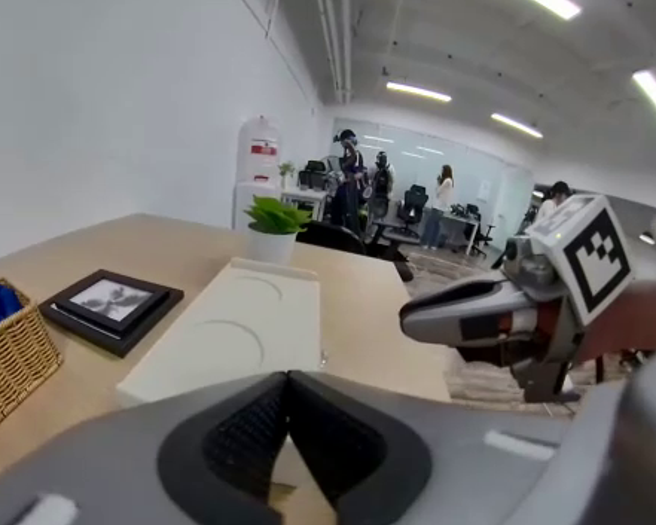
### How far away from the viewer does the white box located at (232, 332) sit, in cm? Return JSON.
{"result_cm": 18.8}

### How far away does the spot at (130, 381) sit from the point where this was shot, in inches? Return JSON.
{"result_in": 4.1}

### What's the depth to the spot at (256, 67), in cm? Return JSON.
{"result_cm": 136.7}

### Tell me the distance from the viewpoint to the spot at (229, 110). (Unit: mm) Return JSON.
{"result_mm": 1212}

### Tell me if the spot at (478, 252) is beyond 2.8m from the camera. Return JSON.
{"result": true}

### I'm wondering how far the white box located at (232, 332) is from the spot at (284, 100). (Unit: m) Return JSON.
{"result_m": 2.687}

